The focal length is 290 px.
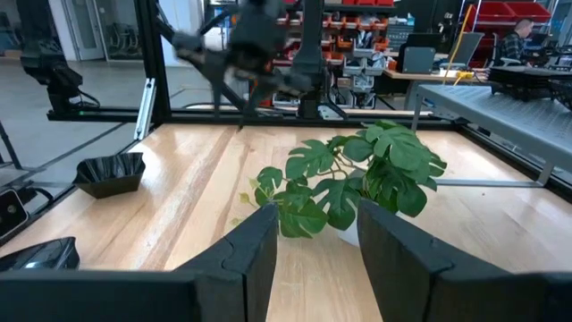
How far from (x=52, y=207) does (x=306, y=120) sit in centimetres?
51.0

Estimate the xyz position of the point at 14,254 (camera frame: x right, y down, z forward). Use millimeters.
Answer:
(-249, 84, 262)

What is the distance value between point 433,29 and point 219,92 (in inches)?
178.14

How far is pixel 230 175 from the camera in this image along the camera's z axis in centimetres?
47.5

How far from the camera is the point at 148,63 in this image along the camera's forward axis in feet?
2.113

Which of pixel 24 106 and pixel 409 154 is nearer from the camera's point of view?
pixel 409 154

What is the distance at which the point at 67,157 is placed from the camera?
2.435 meters

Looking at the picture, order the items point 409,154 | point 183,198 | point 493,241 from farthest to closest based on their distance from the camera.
point 183,198 > point 493,241 > point 409,154

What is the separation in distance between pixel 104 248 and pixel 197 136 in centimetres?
35.7

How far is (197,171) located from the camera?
0.485 m

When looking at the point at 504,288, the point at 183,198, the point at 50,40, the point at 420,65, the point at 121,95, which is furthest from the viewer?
the point at 121,95

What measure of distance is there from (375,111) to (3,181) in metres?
2.570

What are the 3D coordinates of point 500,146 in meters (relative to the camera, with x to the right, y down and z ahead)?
(0.428, -0.033, 0.579)

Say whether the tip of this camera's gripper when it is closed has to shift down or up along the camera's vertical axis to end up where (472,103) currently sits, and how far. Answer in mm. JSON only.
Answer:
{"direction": "up", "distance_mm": 82}

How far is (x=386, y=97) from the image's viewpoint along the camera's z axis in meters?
2.585

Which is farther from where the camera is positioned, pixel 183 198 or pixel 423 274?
pixel 183 198

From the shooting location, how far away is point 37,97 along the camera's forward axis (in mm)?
4045

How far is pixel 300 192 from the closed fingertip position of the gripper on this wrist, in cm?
19.2

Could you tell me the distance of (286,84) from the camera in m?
0.400

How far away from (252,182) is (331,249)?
0.116 m

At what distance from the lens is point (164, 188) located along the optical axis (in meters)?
0.430

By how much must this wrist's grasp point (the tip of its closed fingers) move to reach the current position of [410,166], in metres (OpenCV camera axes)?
(0.092, -0.015, 0.132)

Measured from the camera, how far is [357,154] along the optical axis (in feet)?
0.907

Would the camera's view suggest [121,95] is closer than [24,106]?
Yes

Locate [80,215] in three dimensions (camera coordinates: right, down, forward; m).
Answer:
(-0.263, 0.067, 0.365)

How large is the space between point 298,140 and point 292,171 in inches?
12.73

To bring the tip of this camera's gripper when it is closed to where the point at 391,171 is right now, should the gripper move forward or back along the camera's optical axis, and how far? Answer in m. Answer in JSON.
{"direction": "forward", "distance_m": 0.147}
